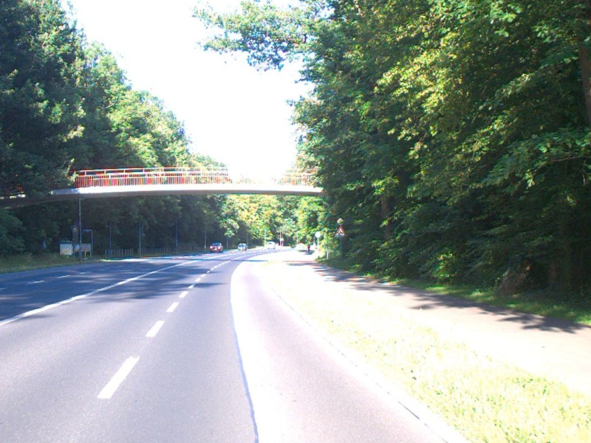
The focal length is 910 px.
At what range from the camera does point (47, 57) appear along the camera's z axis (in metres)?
61.7

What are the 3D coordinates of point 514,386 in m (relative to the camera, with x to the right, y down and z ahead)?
(2.23, 1.61, 9.50)

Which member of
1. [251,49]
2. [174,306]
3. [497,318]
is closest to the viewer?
[497,318]

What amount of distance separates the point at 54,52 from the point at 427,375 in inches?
2295

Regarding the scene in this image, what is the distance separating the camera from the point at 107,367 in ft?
35.5

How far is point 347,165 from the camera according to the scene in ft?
152

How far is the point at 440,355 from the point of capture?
1111 cm

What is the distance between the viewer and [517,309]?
21024mm

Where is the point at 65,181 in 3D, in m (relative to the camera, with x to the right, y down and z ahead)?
(-17.00, -2.83, 66.78)

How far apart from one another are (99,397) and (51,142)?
206 ft

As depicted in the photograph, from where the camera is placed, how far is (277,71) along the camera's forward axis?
4623 centimetres

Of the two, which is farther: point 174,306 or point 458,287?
point 458,287

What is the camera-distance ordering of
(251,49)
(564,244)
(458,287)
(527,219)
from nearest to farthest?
1. (564,244)
2. (527,219)
3. (458,287)
4. (251,49)

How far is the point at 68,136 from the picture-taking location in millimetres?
67374

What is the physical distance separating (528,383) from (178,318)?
973 centimetres

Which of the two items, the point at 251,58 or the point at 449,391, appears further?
the point at 251,58

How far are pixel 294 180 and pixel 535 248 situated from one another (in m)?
48.3

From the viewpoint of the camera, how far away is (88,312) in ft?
62.0

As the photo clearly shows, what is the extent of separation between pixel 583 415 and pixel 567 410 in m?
0.13

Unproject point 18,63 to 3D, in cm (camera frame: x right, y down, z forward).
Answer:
(-2015, -1098, 6548)

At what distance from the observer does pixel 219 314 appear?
1924cm

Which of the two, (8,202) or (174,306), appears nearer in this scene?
(174,306)

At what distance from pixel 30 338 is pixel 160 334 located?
7.00 feet
